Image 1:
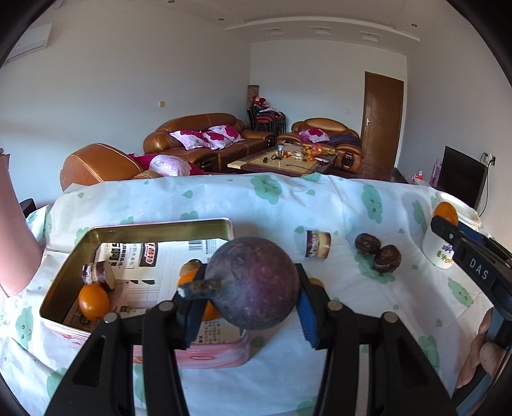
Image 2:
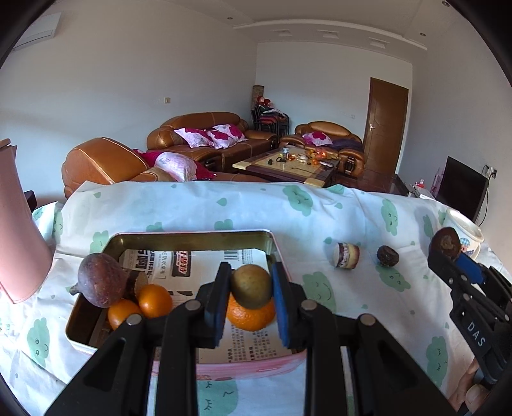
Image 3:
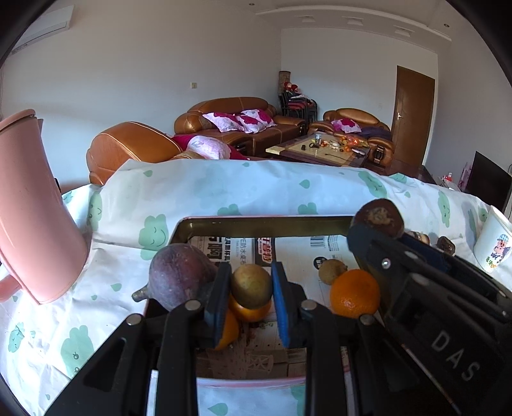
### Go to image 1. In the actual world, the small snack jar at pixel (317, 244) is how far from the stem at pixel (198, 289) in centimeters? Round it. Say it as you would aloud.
seventeen centimetres

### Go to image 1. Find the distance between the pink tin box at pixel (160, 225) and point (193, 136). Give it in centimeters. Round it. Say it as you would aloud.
two hundred twenty-nine centimetres

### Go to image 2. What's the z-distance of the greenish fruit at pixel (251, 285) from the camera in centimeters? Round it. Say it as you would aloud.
ten centimetres

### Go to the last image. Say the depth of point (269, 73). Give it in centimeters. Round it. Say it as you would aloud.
three hundred twenty-eight centimetres

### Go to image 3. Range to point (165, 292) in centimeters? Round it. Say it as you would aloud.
ten centimetres

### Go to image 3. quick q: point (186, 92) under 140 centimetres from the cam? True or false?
false

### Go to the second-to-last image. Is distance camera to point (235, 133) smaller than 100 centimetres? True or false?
false

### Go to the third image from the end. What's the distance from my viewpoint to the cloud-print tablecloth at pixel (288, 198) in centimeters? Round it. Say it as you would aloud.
twenty-six centimetres

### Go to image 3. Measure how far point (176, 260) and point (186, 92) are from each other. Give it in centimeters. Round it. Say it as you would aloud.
two hundred eighty-two centimetres

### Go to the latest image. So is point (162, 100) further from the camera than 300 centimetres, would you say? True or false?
false

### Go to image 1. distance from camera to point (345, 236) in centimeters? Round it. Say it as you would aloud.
twenty-seven centimetres

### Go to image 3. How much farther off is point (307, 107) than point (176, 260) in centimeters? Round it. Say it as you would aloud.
three hundred twenty-five centimetres

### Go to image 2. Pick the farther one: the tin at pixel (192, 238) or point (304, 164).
point (304, 164)

